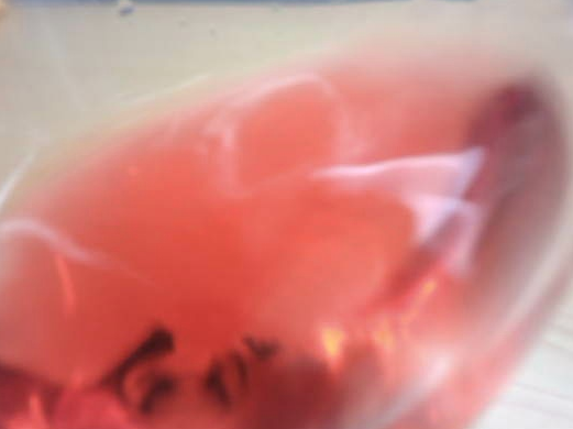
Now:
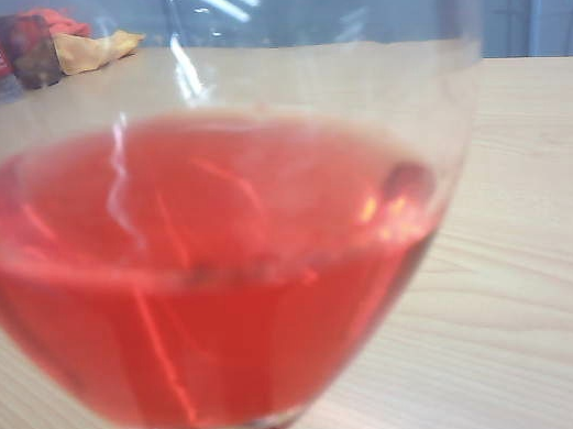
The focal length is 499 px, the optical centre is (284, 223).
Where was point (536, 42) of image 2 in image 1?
out of view
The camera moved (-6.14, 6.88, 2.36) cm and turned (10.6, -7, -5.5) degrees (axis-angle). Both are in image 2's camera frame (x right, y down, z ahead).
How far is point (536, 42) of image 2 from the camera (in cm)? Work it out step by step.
Same point in image 1: out of view, so can't triangulate
Depth: about 153.1 cm
